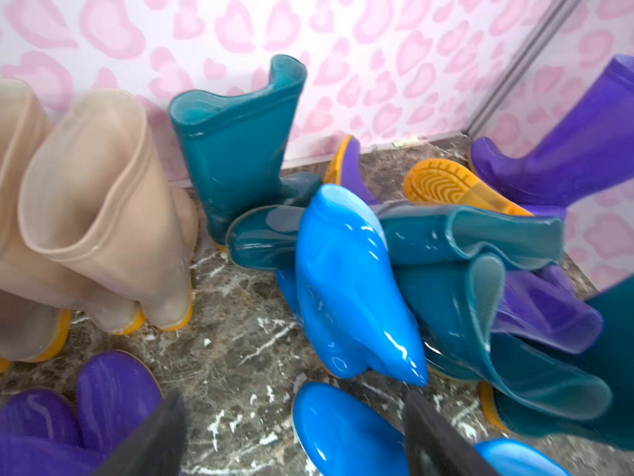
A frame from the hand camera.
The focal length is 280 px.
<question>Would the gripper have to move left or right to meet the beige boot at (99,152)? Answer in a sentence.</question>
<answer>In the photo, the beige boot at (99,152) is found to the left of the gripper.</answer>
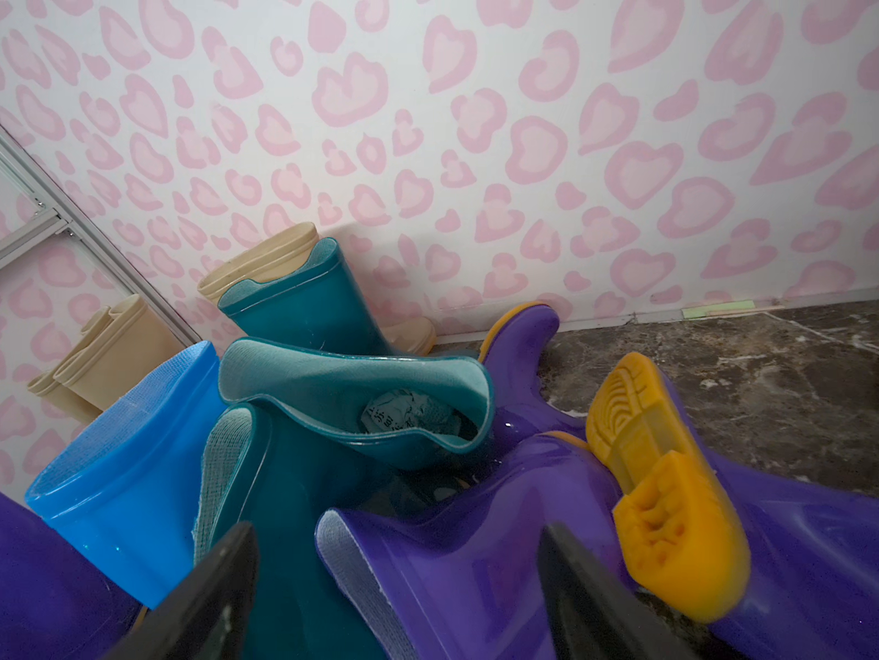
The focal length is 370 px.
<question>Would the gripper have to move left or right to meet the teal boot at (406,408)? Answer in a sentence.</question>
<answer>In the photo, the teal boot at (406,408) is found to the right of the gripper.</answer>
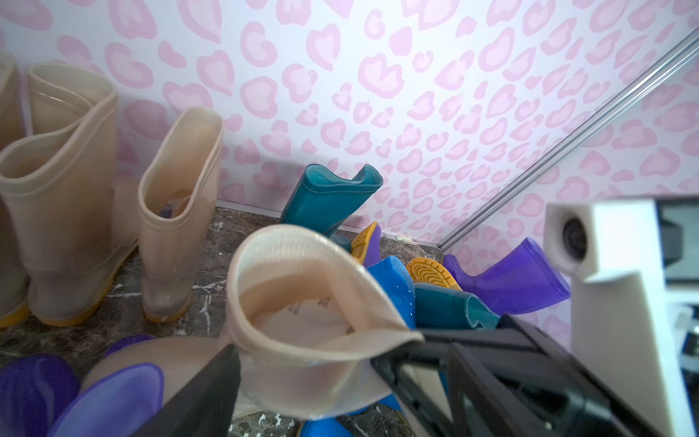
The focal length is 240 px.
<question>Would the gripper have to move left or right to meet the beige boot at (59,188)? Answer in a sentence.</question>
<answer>In the photo, the beige boot at (59,188) is found to the left of the gripper.</answer>
